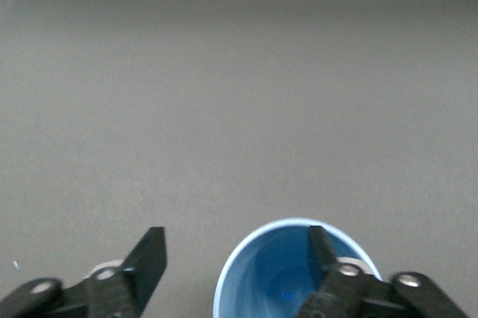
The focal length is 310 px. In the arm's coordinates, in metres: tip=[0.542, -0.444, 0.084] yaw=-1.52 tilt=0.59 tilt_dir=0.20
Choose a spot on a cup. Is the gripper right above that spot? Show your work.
Cup: at (269, 286)
Going straight down, the gripper lands at: (240, 253)
Offset right in the image: about 0.012 m
Offset up in the image: about -0.016 m
Image right, in the arm's axes = (cos(yaw), sin(yaw)) = (cos(-1.52), sin(-1.52)) = (0.051, -0.999)
Image up, in the arm's axes = (-sin(yaw), cos(yaw)) = (0.999, 0.051)
Move = offset right * image right + offset up * image up = 0.012 * (0.051, -0.999) + (-0.016) * (0.999, 0.051) = (-0.015, -0.013) m
New position = tip + move = (0.542, -0.444) + (-0.015, -0.013) = (0.527, -0.457) m
Length of the move = sqrt((-0.015)^2 + (-0.013)^2) = 0.01985 m
Lined up (within 0.02 m)? 0.01985 < 0.02, so yes
